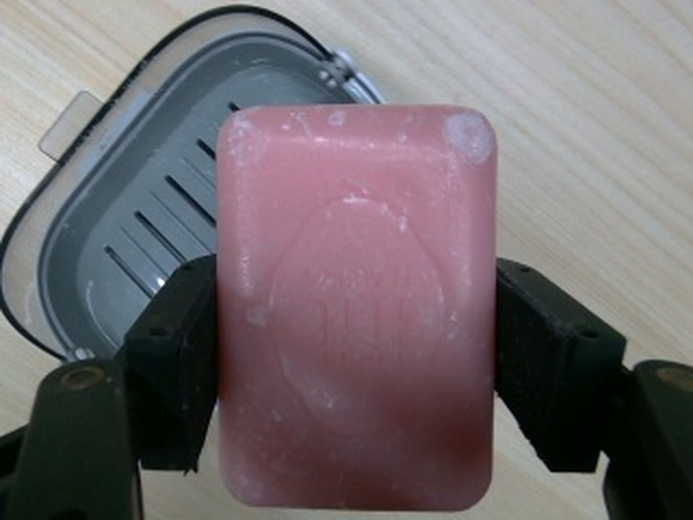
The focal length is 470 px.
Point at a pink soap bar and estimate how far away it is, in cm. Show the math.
Location: (358, 185)
Endpoints: (219, 308), (492, 308)
Size in pixels = 492 − 219 = 273 px
Real size ≈ 5.0 cm
Depth = focal length × real size ÷ size in pixels = 470 × 5.0 ÷ 273 = 8.6 cm
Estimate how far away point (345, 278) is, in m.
0.082
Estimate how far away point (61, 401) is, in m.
0.064
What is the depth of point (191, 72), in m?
0.163
